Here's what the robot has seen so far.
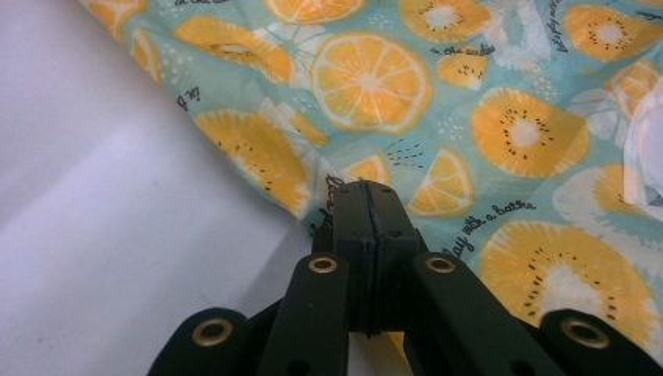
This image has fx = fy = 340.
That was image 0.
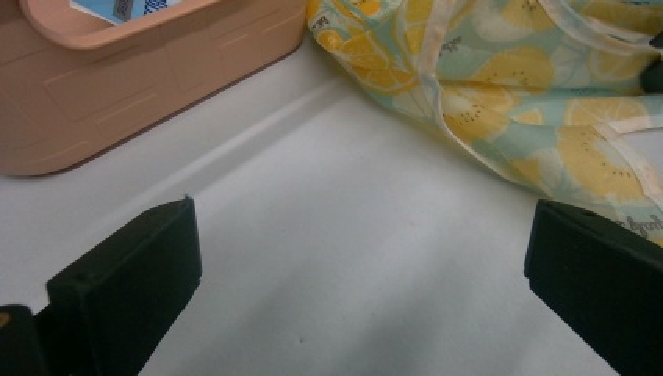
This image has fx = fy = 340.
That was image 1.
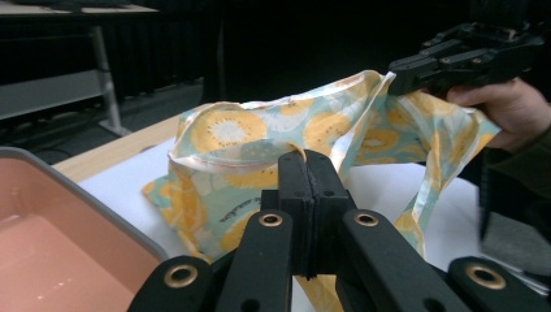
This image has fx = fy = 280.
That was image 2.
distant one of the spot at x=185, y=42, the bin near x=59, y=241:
spot at x=185, y=42
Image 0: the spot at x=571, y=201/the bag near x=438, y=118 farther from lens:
bag near x=438, y=118
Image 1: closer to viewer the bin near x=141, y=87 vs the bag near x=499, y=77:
bin
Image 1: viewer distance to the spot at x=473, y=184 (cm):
16.1
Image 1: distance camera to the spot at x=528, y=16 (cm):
16.6
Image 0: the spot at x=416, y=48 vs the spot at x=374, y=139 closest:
spot at x=374, y=139
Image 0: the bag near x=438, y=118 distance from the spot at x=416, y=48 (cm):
4.1
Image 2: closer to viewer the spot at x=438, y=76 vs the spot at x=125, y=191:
spot at x=438, y=76
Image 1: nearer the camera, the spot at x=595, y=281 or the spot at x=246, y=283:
spot at x=595, y=281
